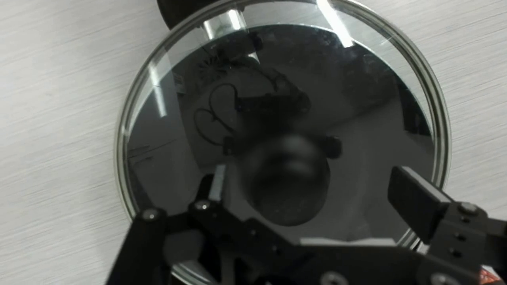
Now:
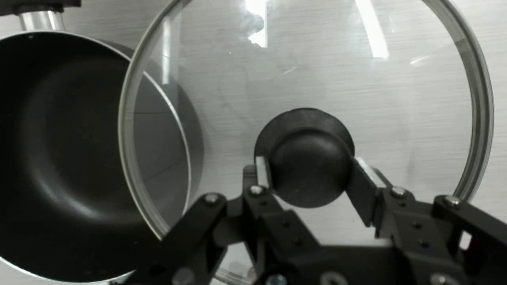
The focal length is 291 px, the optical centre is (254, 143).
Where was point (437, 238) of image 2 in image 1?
on the gripper
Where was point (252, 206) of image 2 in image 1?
on the gripper
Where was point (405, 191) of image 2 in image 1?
on the gripper
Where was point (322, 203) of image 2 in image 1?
moved
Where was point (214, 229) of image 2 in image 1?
on the gripper
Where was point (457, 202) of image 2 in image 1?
on the gripper
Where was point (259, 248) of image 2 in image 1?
on the gripper
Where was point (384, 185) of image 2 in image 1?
on the gripper
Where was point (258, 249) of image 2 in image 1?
on the gripper
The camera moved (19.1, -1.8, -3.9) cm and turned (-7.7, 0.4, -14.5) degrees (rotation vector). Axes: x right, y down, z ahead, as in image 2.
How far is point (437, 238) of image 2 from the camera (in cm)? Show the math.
Same point in image 1: it moves with the camera, so can't triangulate
Depth ≈ 9.2 cm
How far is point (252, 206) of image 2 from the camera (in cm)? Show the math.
Same point in image 1: it moves with the camera, so can't triangulate
Depth ≈ 11.5 cm
